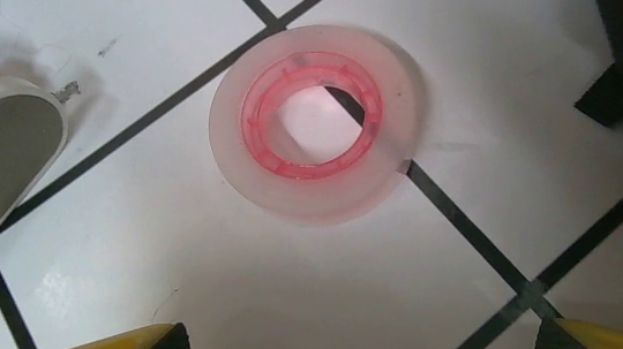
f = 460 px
Does the pink tape roll have a width larger than 100 millimeters?
No.
